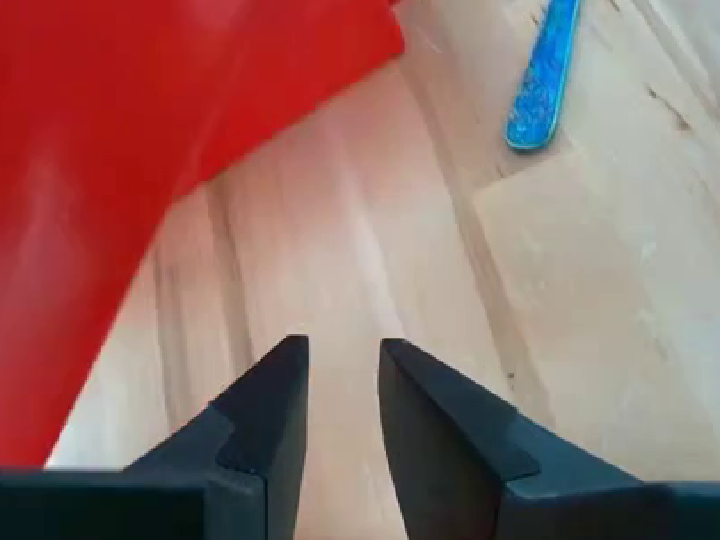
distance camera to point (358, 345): 25.4 centimetres
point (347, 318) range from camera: 26.0 centimetres
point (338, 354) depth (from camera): 25.7 centimetres
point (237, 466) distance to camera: 5.9 centimetres
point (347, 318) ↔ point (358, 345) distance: 1.3 centimetres
